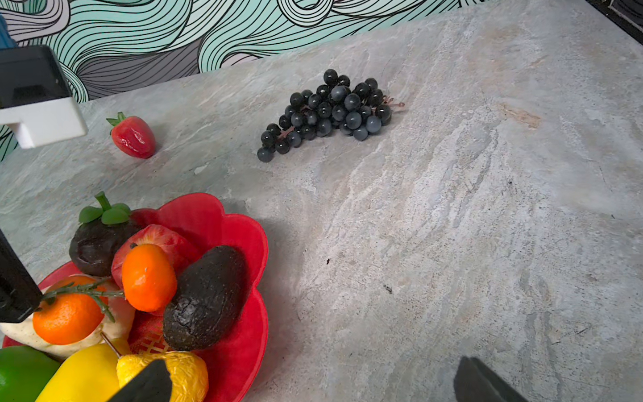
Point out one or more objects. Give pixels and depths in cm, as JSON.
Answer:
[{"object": "strawberry", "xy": [134, 136], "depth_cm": 46.8}]

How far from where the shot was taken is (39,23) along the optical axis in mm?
643

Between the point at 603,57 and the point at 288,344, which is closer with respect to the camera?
the point at 288,344

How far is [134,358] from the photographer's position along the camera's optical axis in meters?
0.201

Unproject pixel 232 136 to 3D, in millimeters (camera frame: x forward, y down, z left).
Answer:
(461, -93, 137)

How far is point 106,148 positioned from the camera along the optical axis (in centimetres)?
54.4

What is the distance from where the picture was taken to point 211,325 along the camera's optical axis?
0.721 feet

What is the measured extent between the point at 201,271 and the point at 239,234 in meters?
0.050

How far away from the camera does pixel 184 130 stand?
20.20 inches

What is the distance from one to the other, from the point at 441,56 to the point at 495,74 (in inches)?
3.40

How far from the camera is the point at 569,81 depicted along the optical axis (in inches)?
13.73

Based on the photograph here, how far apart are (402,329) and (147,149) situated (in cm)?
45.5

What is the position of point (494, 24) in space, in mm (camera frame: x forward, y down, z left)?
(468, -251, -262)

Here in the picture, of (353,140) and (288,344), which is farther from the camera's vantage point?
(353,140)

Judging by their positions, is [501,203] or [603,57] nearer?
[501,203]

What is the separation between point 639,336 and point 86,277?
0.416 metres

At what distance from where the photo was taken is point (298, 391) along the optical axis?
217 mm

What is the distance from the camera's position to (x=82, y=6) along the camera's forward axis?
0.613 meters
